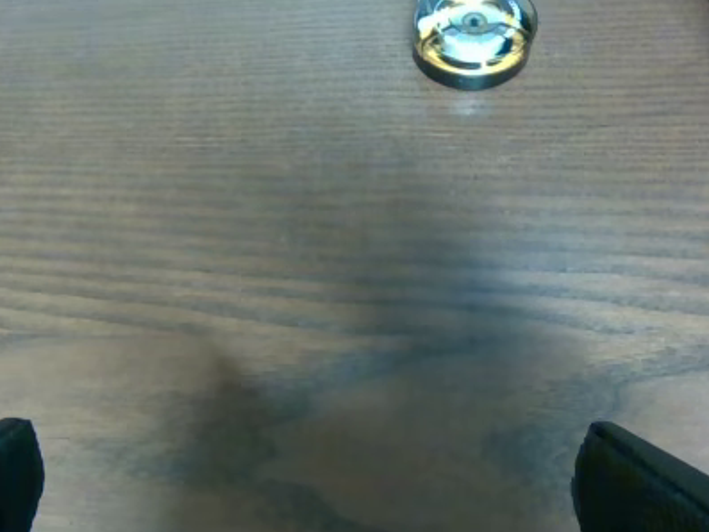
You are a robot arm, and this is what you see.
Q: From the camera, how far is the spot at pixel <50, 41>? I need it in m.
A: About 0.250 m.
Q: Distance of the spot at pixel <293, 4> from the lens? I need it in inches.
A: About 9.9 in.
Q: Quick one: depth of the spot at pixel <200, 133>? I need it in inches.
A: About 8.8 in.
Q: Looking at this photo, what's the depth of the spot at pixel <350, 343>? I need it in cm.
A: About 18.4 cm.
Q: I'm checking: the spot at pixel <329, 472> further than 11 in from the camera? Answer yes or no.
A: No.
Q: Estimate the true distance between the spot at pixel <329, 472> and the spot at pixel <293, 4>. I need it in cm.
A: About 19.4 cm.
